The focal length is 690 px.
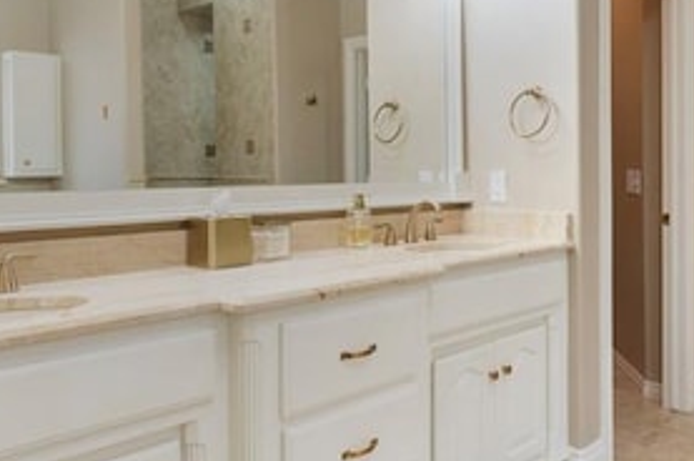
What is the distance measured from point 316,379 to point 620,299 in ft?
8.86

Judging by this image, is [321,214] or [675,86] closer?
[321,214]

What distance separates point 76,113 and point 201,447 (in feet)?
3.11

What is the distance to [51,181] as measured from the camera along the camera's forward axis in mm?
1990

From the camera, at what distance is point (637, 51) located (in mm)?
3566

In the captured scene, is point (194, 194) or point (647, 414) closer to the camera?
point (194, 194)

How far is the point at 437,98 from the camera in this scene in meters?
2.80

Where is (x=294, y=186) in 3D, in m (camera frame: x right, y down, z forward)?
(-0.16, -0.16, 2.46)

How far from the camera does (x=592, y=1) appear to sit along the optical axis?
2451 millimetres

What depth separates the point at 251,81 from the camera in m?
2.34

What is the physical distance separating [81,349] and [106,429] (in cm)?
17

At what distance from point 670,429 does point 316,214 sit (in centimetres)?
187

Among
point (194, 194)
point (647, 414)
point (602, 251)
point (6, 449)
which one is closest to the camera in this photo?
point (6, 449)

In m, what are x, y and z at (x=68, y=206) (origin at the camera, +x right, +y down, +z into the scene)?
(-0.69, -0.08, 2.00)

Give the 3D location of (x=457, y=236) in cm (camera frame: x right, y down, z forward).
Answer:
(46, 2, 280)

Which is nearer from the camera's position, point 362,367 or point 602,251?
point 362,367

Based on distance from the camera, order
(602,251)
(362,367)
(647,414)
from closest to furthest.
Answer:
(362,367), (602,251), (647,414)

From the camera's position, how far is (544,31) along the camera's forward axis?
8.23 feet

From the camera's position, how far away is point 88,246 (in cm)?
203

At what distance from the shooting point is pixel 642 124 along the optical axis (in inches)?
135

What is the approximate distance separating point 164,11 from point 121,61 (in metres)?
0.20

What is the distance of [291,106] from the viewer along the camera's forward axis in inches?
96.9

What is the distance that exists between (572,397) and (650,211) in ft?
4.25
